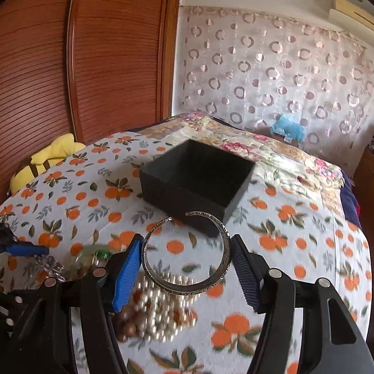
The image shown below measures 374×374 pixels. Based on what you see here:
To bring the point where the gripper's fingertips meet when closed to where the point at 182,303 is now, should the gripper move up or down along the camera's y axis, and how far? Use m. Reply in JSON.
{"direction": "down", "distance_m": 0.069}

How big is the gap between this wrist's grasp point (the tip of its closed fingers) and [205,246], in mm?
94

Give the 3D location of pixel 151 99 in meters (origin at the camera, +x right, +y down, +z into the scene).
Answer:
(-0.264, -0.659, 1.202)

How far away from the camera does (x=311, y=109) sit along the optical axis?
4.695 feet

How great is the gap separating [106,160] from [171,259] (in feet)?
0.889

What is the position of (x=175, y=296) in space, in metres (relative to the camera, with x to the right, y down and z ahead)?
(-0.011, 0.104, 0.146)

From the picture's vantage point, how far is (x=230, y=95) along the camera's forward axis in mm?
1839

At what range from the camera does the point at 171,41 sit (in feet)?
5.383

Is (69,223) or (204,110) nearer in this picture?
(69,223)

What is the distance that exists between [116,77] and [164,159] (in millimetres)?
924

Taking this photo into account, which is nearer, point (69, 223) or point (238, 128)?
point (69, 223)

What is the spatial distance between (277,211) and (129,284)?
0.856 ft

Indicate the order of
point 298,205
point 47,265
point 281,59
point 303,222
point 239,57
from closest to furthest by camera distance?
point 47,265
point 303,222
point 298,205
point 281,59
point 239,57

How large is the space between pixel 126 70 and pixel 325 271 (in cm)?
124.6

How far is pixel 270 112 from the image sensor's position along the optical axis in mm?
1713

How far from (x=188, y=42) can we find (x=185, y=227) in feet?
7.670

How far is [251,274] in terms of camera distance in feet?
0.233

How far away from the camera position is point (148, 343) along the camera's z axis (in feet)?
0.383

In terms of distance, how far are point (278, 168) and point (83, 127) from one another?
44.91 inches

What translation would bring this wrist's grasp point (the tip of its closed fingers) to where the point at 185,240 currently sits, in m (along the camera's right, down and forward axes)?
(-0.003, 0.026, 0.090)

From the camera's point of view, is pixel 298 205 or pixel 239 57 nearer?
pixel 298 205

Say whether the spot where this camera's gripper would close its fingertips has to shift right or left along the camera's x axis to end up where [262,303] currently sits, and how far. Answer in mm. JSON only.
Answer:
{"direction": "right", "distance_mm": 31}

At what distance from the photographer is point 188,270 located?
0.612 feet

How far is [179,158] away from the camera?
0.308 meters

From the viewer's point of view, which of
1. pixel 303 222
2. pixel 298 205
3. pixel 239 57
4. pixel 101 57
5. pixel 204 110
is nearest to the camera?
pixel 303 222

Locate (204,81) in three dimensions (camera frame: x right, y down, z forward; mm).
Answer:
(208, -1300, 1887)

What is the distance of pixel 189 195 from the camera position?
0.202 metres
